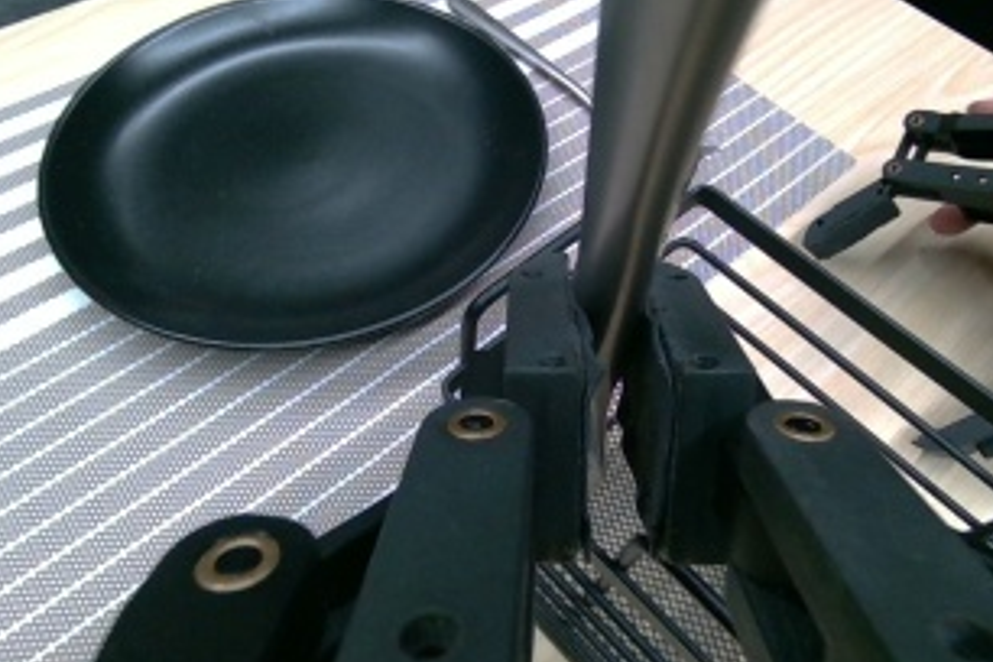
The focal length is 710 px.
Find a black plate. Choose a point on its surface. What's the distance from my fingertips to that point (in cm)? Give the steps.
Where the fingertips would meet: at (602, 329), depth ≈ 11.4 cm
Black plate: at (296, 160), depth ≈ 32.2 cm
Forward = object depth - fingertip depth = 32.2 - 11.4 = 20.8 cm
Right of the fingertips ≈ -12.2 cm
Down from the fingertips ≈ -6.3 cm
Total distance = √(forward² + right² + down²) = √(20.8² + (-12.2)² + (-6.3)²) = 24.9 cm
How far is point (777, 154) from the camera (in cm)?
35.3
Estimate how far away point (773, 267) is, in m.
0.314
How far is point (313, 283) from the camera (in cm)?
28.5
